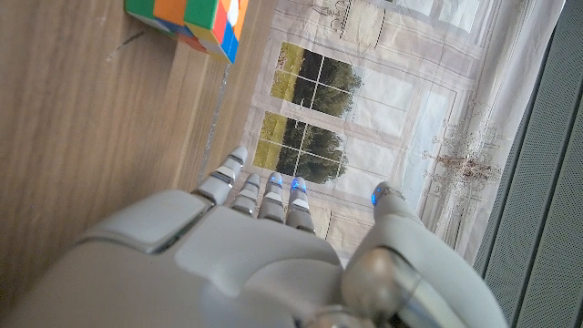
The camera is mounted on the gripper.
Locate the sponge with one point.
Not in view

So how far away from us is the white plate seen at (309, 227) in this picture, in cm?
No white plate in view

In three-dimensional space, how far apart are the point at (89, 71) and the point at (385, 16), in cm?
Approx. 70.6 centimetres

